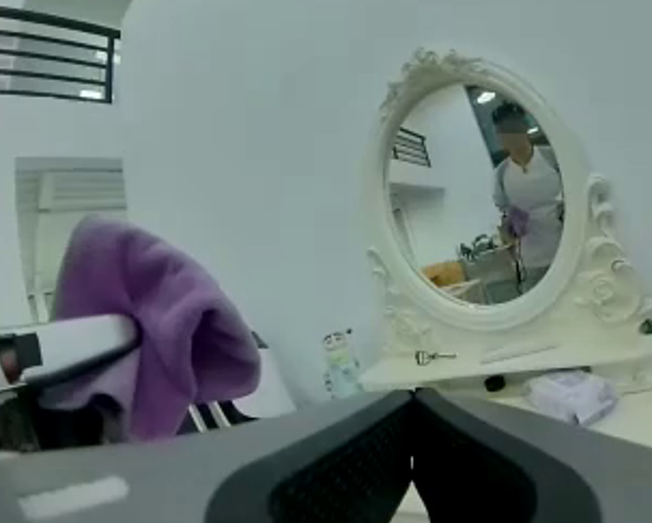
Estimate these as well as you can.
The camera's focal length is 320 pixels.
Along the camera's viewing axis, the cloth @ (151, 319) is twenty-one centimetres out.
Looking through the camera, the surface at (519, 244) is about sixty-six centimetres away.
Behind the surface at (646, 341), at a greater camera distance, sits the surface at (526, 330), by twenty-three centimetres.
